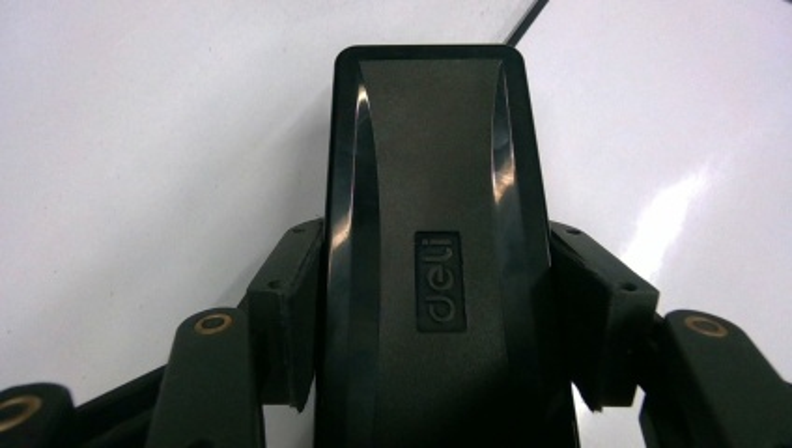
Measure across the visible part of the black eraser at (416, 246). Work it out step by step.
True span ≈ 4.2 cm
Edges: (327, 246), (546, 246)
Span in the image = 546 − 327 = 219 px
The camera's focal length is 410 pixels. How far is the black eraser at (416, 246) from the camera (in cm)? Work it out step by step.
Depth = focal length × true span / span in the image = 410 × 4.2 / 219 = 7.9 cm
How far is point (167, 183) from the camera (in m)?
0.13
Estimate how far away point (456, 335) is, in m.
0.07
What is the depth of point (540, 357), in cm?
7.1
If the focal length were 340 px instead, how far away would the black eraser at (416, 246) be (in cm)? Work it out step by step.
Depth = focal length × true span / span in the image = 340 × 4.2 / 219 = 6.5 cm
